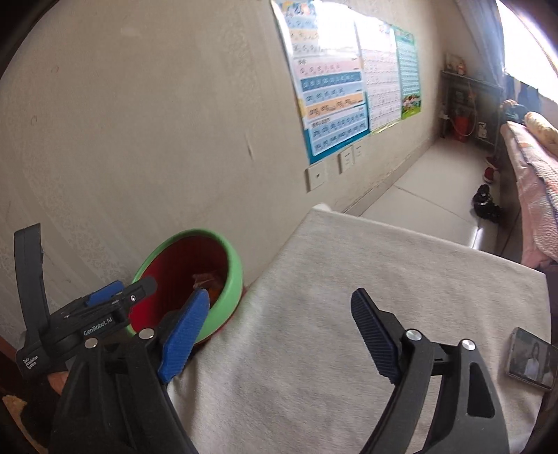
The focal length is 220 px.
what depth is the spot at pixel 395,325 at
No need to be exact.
7 cm
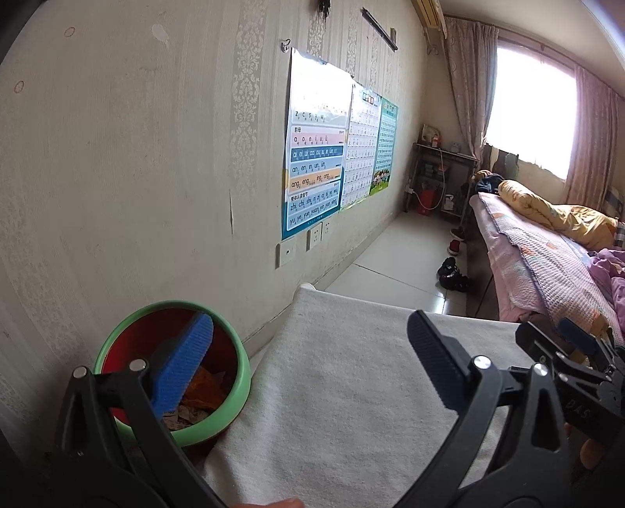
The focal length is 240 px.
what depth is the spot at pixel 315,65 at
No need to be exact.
58 cm
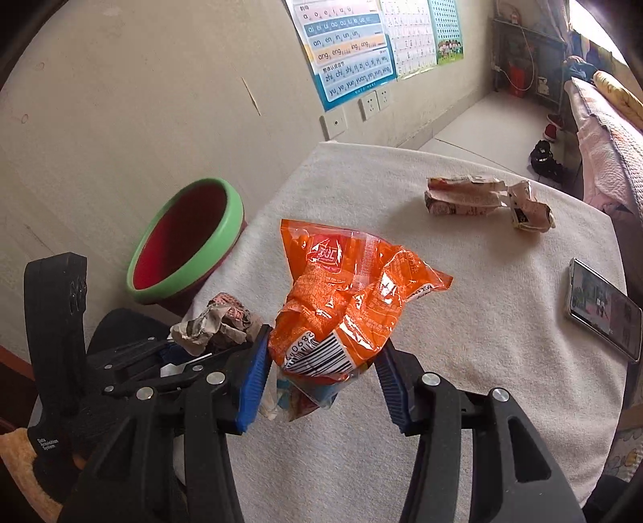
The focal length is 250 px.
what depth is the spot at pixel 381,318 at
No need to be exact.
11 cm
